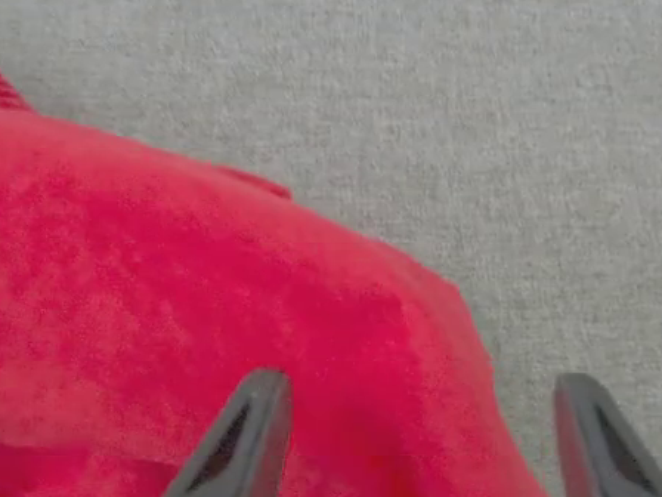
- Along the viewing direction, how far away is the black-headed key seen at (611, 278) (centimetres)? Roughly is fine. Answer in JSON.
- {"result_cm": null}
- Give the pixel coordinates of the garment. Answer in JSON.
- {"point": [70, 258]}
